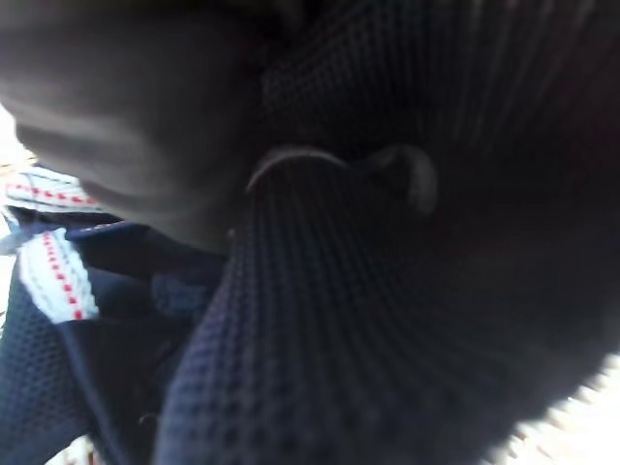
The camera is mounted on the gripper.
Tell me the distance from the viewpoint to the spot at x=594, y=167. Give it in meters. Maybe 0.063 meters.
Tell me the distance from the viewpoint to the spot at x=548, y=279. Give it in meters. Maybe 0.060 meters.
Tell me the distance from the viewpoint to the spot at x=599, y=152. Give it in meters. Maybe 0.061 meters.
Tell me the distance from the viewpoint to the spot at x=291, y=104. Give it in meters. Maybe 0.067 meters.
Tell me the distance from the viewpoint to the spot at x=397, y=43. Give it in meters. Maybe 0.063 meters.
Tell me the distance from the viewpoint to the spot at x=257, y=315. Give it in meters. Maybe 0.044 meters.
